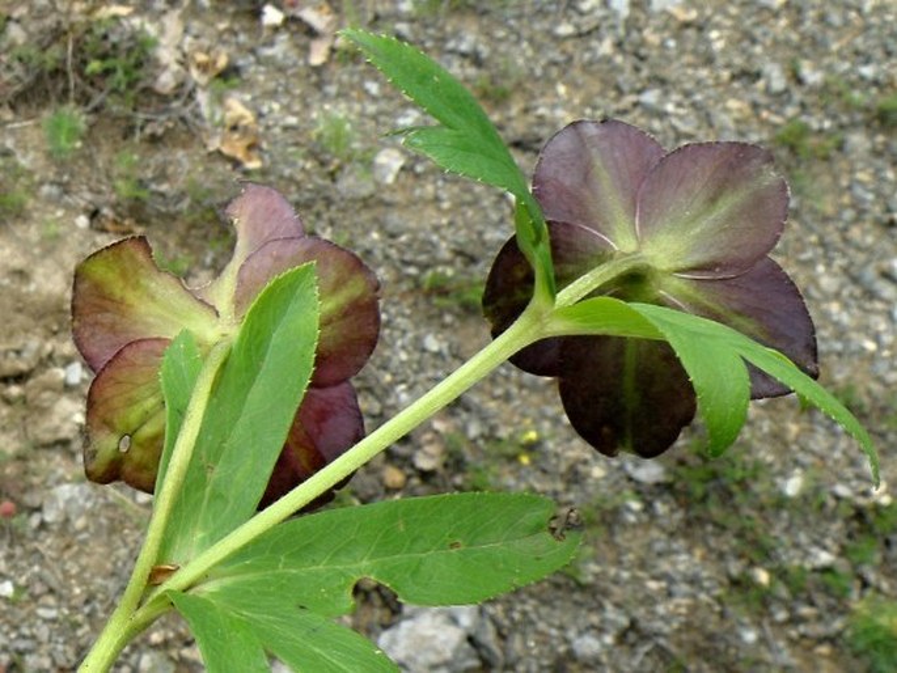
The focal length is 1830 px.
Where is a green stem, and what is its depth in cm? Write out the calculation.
Location: (322, 478)
Edge pixels: (79, 671), (637, 254)
Span in the image = √((637 − 79)² + (671 − 254)²) = 697 px
True span ≈ 11.7 cm
Distance from the camera = focal length × true span ÷ span in the image = 1830 × 11.7 ÷ 697 = 30.7 cm
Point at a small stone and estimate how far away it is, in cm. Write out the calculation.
Location: (435, 639)
Edge pixels: (380, 635), (475, 652)
Span in the image = √((475 − 380)² + (652 − 635)²) = 97 px
True span ≈ 3.0 cm
Distance from the camera = focal length × true span ÷ span in the image = 1830 × 3.0 ÷ 97 = 56.6 cm
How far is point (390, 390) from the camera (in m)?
0.61
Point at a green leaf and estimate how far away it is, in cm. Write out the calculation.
Location: (400, 554)
Edge pixels: (198, 588), (578, 533)
Span in the image = √((578 − 198)² + (588 − 533)²) = 384 px
True span ≈ 6.8 cm
Distance from the camera = focal length × true span ÷ span in the image = 1830 × 6.8 ÷ 384 = 32.4 cm
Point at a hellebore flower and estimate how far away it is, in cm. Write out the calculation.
Location: (675, 267)
Edge pixels: (614, 453), (682, 147)
Span in the image = √((682 − 614)² + (453 − 147)²) = 313 px
True span ≈ 5.7 cm
Distance from the camera = focal length × true span ÷ span in the image = 1830 × 5.7 ÷ 313 = 33.3 cm
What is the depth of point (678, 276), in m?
0.33
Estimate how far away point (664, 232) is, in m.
0.33
